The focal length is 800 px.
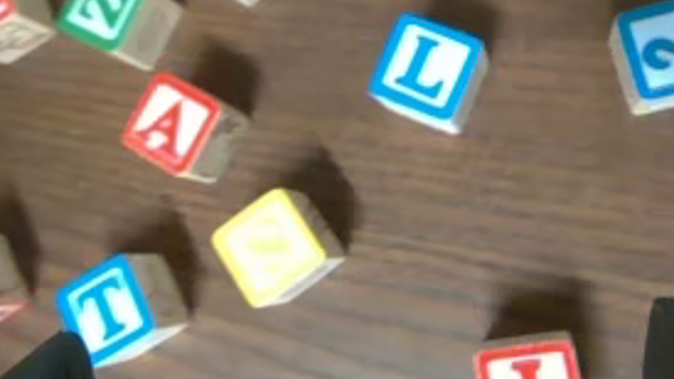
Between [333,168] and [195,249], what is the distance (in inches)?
2.45

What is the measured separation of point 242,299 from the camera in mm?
306

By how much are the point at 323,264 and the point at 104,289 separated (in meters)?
0.079

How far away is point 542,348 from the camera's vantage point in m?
0.248

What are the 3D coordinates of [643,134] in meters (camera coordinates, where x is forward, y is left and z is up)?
(0.273, -0.106, 0.019)

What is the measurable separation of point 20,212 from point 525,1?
220 mm

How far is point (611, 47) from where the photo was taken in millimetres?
269

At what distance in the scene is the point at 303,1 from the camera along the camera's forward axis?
0.309m

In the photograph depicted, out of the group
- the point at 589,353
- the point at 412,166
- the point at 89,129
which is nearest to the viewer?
the point at 589,353

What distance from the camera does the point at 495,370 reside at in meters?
0.251

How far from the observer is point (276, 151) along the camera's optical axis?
307 mm

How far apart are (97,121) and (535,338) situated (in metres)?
0.191

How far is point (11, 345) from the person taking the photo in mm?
330

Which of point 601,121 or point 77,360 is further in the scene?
point 601,121

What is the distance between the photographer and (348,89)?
0.302 m

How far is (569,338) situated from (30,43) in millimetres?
244

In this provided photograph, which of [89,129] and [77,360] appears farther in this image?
[89,129]

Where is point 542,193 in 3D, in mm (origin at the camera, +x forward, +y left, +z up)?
(280, -72, -1)

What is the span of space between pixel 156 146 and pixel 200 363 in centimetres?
8.4

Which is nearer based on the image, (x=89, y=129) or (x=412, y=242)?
(x=412, y=242)

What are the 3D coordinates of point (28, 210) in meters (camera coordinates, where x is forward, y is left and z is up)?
(0.333, 0.127, -0.008)

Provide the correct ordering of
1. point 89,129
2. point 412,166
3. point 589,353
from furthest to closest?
point 89,129 → point 412,166 → point 589,353

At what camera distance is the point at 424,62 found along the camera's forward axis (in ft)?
0.866
